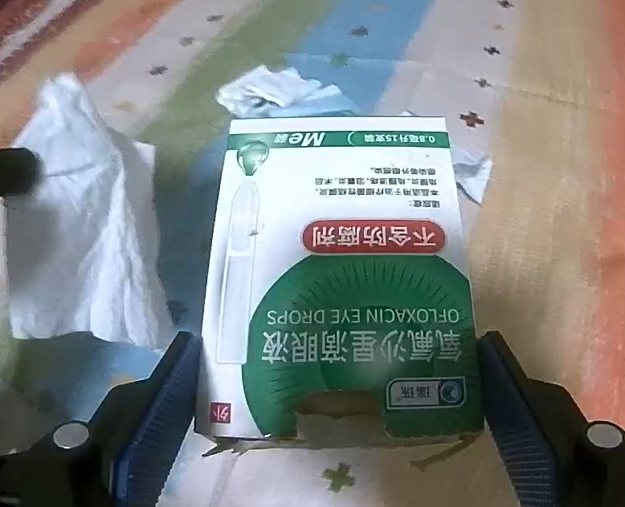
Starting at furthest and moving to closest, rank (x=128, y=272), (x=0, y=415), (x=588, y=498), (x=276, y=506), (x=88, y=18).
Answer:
(x=88, y=18), (x=0, y=415), (x=276, y=506), (x=128, y=272), (x=588, y=498)

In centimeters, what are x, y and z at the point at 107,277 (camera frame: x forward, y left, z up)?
(20.2, 8.9, -1.2)

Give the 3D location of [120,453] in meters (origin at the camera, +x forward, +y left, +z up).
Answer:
(0.074, 0.033, -0.034)

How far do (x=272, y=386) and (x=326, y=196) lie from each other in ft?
0.177

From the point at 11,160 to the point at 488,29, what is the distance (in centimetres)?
47.6

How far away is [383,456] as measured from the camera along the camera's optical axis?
0.245 metres

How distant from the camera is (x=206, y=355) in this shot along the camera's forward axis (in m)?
0.118

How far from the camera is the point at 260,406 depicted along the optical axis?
11.1 cm

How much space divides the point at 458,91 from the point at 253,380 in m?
0.373

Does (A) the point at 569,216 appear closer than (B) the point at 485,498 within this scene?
No

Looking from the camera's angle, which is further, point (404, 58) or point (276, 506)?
point (404, 58)

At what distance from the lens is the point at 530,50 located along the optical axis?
43.8 cm

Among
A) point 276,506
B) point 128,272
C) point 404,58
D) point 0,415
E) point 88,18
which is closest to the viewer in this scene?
point 128,272

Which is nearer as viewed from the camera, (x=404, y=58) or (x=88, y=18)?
(x=404, y=58)

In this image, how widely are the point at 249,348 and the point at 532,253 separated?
0.250 meters

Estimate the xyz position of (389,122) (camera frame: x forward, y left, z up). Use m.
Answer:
(0.147, -0.024, 0.040)

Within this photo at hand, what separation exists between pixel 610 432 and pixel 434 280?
2.38 inches

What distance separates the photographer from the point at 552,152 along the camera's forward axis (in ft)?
1.171

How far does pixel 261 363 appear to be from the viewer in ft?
0.380

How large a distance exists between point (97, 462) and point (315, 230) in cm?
8.1

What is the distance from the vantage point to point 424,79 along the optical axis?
0.427 m

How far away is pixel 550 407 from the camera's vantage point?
0.273 ft

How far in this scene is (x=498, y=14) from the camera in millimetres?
486
